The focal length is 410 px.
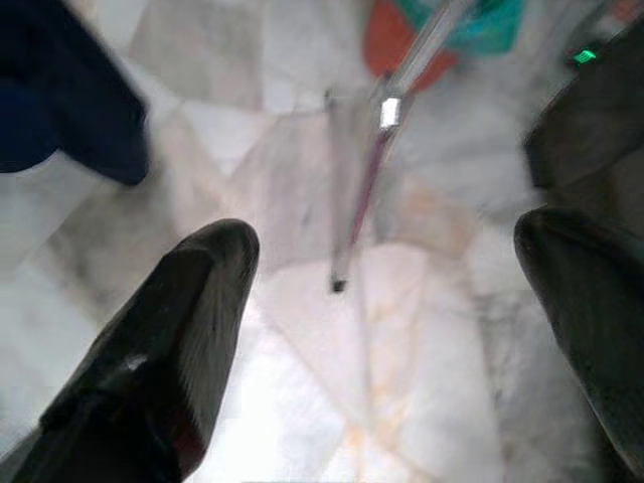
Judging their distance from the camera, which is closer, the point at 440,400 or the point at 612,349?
the point at 612,349

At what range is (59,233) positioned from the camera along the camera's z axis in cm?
69.8

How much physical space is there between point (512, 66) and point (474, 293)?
57.2 cm

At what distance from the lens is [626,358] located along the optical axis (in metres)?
0.066

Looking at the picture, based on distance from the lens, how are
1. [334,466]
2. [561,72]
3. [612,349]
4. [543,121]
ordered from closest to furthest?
1. [612,349]
2. [334,466]
3. [543,121]
4. [561,72]

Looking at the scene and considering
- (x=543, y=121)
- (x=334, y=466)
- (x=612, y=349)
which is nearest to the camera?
(x=612, y=349)

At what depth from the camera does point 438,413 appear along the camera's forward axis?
77.8cm

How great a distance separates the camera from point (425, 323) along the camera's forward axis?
803 mm

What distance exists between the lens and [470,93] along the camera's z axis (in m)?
0.941

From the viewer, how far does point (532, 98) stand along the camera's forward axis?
986mm

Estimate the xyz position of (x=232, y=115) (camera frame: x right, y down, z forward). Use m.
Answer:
(-0.180, -0.244, 0.814)

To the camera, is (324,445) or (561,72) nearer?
(324,445)

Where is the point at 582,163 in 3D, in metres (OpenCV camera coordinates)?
(0.509, -0.146, 0.801)

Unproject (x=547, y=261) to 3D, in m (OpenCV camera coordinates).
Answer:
(0.048, 0.005, 0.087)

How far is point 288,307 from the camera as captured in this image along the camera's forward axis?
2.427ft

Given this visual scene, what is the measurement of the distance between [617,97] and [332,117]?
0.551 metres

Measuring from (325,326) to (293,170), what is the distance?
0.308m

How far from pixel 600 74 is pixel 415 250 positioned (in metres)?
0.498

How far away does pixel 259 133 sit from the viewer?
2.674ft

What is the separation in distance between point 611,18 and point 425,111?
1.556ft

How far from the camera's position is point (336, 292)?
2.520 ft

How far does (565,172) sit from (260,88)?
64.0 centimetres

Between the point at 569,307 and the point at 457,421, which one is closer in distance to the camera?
the point at 569,307
